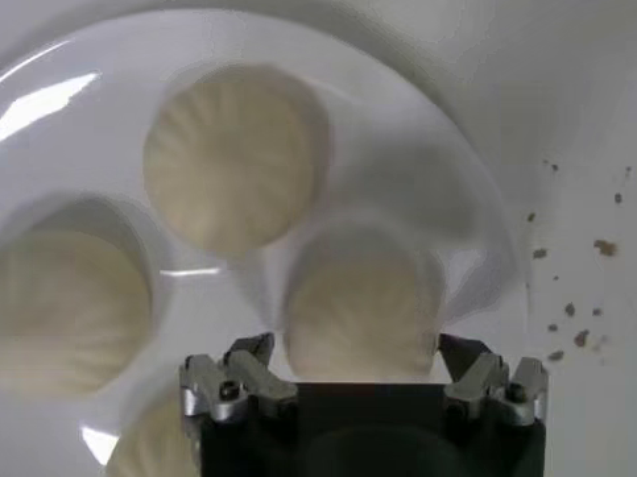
Input: From the camera, how far is the spot at pixel (331, 54), in cm? Answer in a sentence.
Output: Along the camera's viewing axis, the spot at pixel (331, 54) is 21 cm out.
Input: Distance, the smooth cream-white domed bun at (359, 312) to the spot at pixel (74, 224), in cm? Answer in a sentence.
Output: The distance from the smooth cream-white domed bun at (359, 312) to the spot at pixel (74, 224) is 15 cm.
Input: The spot at pixel (145, 406) or the spot at pixel (240, 92), which one's closer? Answer in a sentence.
Output: In the depth comparison of the spot at pixel (240, 92) and the spot at pixel (145, 406), the closer one is the spot at pixel (240, 92).
Input: What's the distance to the spot at pixel (551, 181) from the camera position, in cm? Answer in a sentence.
Output: In camera coordinates, the spot at pixel (551, 181) has a depth of 23 cm.
Input: What is the true 3D distance from the spot at pixel (45, 117) to the spot at pixel (145, 406), in cm? Answer in a sentence.
Output: The spot at pixel (45, 117) and the spot at pixel (145, 406) are 16 cm apart.
Input: how far apart the spot at pixel (240, 92) and the spot at pixel (551, 181)
(Unit: cm) Answer in a sentence.
Output: The real-world distance between the spot at pixel (240, 92) and the spot at pixel (551, 181) is approximately 17 cm.
Input: Find out if the smooth cream-white domed bun at (359, 312) is farther than 10 cm from the camera
Output: yes
Input: So how far away from us is the spot at pixel (379, 175) in this picture, in cm? Answer in a sentence.
Output: The spot at pixel (379, 175) has a depth from the camera of 22 cm.
